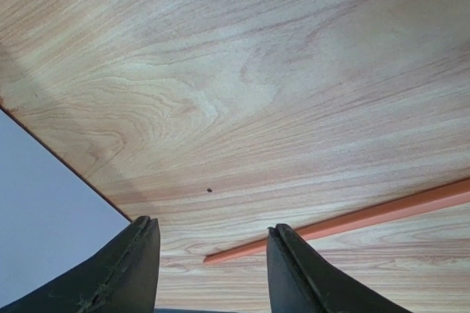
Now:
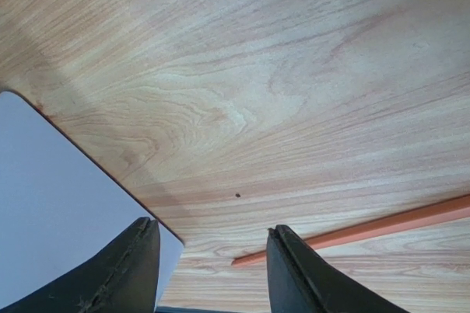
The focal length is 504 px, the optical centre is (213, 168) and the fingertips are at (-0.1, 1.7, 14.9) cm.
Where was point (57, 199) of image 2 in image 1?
[19, 197]
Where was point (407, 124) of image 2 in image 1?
[383, 113]
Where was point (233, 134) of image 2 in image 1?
[204, 126]
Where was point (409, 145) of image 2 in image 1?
[386, 135]
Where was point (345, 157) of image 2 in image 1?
[319, 148]
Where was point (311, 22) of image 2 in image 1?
[286, 7]
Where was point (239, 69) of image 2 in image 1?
[210, 57]
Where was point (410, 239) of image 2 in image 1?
[386, 231]
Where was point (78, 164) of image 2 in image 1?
[42, 160]
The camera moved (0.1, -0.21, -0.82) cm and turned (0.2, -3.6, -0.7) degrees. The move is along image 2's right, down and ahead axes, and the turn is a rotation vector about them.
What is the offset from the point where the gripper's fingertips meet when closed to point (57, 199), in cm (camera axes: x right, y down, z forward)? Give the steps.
In image 1: (19, 197)
Lens distortion: small
Corrected for the turn = (19, 197) rotated by (-0.2, 3.6, 0.7) degrees = (54, 196)
Parallax in x = 54 - 57 = -3 px, too small to triangulate
Depth by eye ≈ 26.4 cm
Right of the camera = (x - centre x) * depth / focal length = (57 - 213) * 26.4 / 504 = -8.2 cm
Down from the camera = (y - centre y) * depth / focal length = (199 - 168) * 26.4 / 504 = 1.6 cm
Offset = (right, down, depth) - fingertips = (-8.2, 1.6, 26.4) - (-0.1, 1.7, 14.9) = (-8.1, -0.1, 11.5) cm
Between the fingers? no
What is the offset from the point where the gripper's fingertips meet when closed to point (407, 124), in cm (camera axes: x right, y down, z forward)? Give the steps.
In image 1: (383, 113)
Lens distortion: small
Corrected for the turn = (383, 113) rotated by (-0.2, 3.6, 0.7) degrees = (420, 116)
Parallax in x = 420 - 407 = 13 px
Pixels from centre = 420 - 213 = 207 px
Depth = (focal length * move right - pixels from centre * move ahead) / parallax = (504 * 0.1 - 207 * (-0.82)) / 13 = (50.4 - (-169.74)) / 13 = 220.14 / 13 = 16.9 cm
Right of the camera = (x - centre x) * depth / focal length = (407 - 213) * 16.9 / 504 = 6.5 cm
Down from the camera = (y - centre y) * depth / focal length = (124 - 168) * 16.9 / 504 = -1.5 cm
Offset = (right, down, depth) - fingertips = (6.5, -1.5, 16.9) - (-0.1, 1.7, 14.9) = (6.6, -3.2, 2.0) cm
Between the fingers? no
